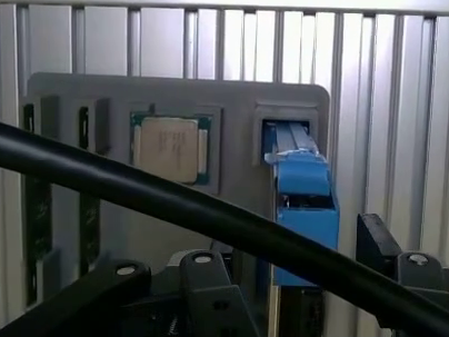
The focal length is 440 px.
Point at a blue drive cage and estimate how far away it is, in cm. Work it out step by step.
Location: (306, 201)
Opposite edges: (275, 189), (330, 179)
Size in the image = sqrt((330 - 275)**2 + (189 - 179)**2) = 56 px
Real size ~ 1.8 cm
Depth = focal length * real size / size in the image = 440 * 1.8 / 56 = 14.1 cm
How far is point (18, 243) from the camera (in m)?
0.32
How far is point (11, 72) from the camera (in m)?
0.31
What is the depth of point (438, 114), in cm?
29.8
